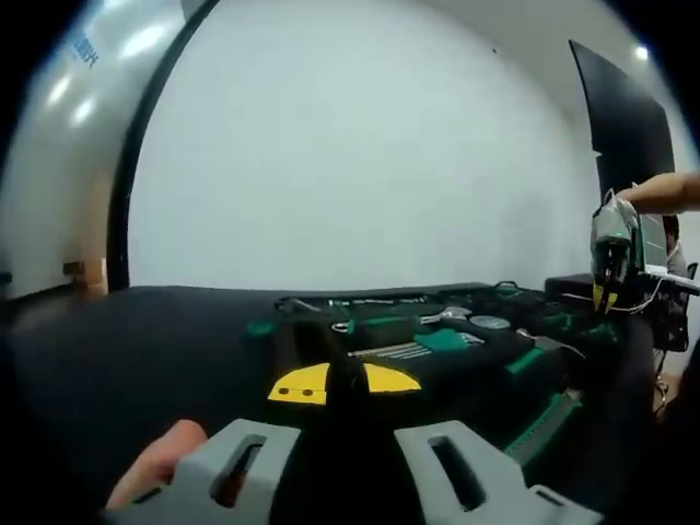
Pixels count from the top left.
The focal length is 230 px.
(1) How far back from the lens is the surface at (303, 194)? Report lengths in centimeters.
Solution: I'd estimate 60.3 centimeters.
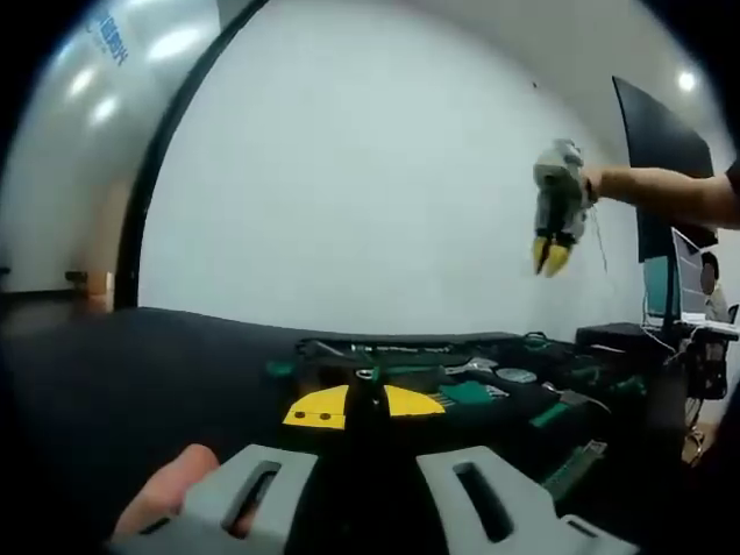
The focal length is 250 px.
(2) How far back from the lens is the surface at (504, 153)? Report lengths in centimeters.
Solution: I'd estimate 83.4 centimeters.
